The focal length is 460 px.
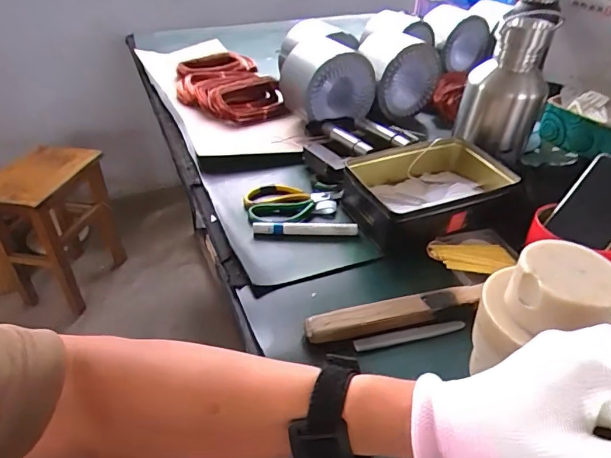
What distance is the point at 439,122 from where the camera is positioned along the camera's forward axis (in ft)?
3.30

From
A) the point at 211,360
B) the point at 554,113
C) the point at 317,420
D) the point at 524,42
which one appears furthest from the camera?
the point at 554,113

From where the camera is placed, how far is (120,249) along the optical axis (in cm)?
183.1

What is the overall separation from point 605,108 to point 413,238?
52.5 centimetres

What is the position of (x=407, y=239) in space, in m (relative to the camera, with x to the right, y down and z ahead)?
(0.135, 0.014, 0.609)

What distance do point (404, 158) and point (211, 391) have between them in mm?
516

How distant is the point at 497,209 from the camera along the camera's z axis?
0.65 meters

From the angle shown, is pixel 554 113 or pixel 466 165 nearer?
pixel 466 165

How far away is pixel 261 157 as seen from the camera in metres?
0.78

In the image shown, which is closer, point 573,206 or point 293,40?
point 573,206

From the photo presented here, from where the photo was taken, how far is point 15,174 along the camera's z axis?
142.6 centimetres

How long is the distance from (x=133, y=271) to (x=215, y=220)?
134.5cm

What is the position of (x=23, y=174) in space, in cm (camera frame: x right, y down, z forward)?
(-87.2, -16.9, 142.0)

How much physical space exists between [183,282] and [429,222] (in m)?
1.37

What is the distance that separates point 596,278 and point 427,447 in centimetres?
21.8

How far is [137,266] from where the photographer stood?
6.134ft

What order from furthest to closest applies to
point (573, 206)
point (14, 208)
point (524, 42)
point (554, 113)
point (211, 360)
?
point (14, 208) > point (554, 113) > point (524, 42) > point (573, 206) > point (211, 360)

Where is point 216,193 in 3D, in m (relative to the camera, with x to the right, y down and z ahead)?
(-0.143, -0.057, 0.732)

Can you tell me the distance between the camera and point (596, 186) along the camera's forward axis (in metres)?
0.60

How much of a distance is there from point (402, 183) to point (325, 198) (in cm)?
13.0

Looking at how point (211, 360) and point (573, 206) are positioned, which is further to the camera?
point (573, 206)

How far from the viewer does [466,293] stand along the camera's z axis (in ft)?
1.75

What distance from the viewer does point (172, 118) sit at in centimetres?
93.1
